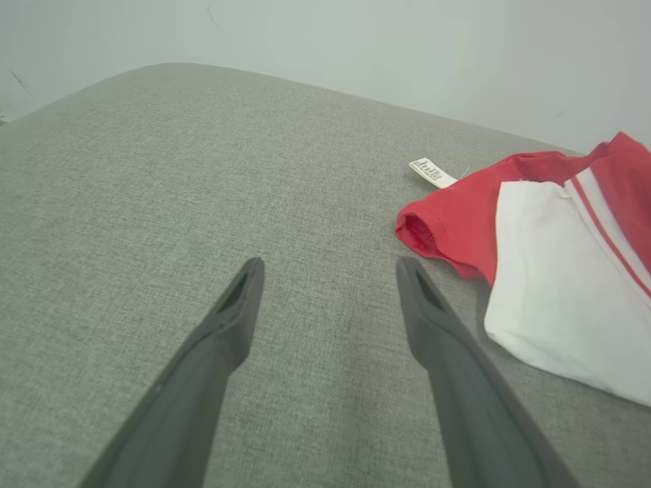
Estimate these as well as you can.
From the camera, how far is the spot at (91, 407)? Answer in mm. 123 mm
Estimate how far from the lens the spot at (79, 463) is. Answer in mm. 111 mm
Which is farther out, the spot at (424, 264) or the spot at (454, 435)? The spot at (424, 264)
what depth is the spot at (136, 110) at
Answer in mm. 281 mm
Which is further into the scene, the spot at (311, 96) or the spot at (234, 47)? The spot at (234, 47)
